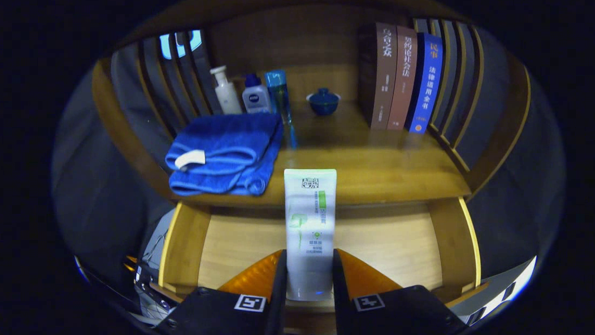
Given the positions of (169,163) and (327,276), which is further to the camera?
(169,163)

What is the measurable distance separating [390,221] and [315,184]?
270 millimetres

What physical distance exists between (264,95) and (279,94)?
47 millimetres

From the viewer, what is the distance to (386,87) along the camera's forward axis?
26.2 centimetres

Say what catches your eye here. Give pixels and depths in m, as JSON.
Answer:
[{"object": "folded blue towel", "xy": [225, 153], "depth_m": 0.250}, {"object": "bench", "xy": [372, 169], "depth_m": 0.256}, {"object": "drawer", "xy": [394, 245], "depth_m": 0.271}, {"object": "dark blue cap", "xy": [251, 80], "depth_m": 0.334}, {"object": "white tube", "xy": [310, 223], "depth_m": 0.126}, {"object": "white pump bottle", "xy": [225, 92], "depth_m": 0.331}]

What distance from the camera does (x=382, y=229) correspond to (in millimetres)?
298

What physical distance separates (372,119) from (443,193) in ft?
0.69

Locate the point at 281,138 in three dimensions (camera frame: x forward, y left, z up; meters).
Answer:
(0.338, 0.032, 0.064)

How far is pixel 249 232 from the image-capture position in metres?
0.34

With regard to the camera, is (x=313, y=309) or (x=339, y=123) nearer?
(x=313, y=309)

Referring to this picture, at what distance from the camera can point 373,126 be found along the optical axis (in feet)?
1.10

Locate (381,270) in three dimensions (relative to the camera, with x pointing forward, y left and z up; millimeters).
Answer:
(242, -150, -212)

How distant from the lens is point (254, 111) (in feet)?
1.28

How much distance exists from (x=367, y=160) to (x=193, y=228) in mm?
363

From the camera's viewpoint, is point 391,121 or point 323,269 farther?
point 391,121

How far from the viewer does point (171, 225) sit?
0.24m

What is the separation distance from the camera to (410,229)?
285 mm

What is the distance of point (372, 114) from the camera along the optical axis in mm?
315
